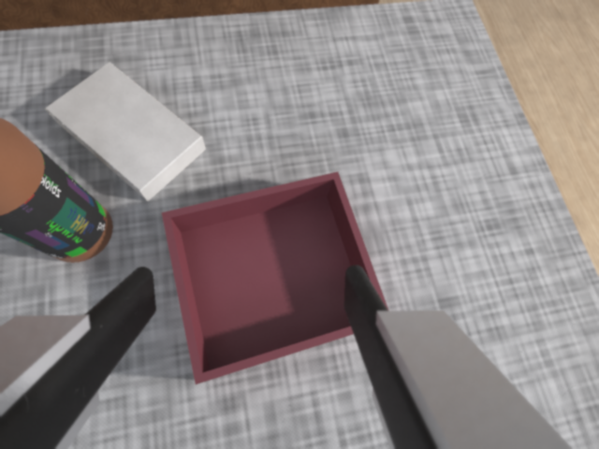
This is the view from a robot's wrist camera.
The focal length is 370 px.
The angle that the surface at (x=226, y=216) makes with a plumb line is 1 degree.
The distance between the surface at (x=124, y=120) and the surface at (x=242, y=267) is 159 millimeters.
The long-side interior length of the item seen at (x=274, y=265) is 125 millimeters.
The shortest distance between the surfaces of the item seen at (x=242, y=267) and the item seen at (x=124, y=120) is 34 millimeters.
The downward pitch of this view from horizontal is 70 degrees.
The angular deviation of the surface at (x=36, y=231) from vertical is 0 degrees.
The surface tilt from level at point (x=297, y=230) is 0 degrees.
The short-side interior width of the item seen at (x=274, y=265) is 109 millimeters.
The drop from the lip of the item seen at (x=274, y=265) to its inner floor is 34 millimeters.
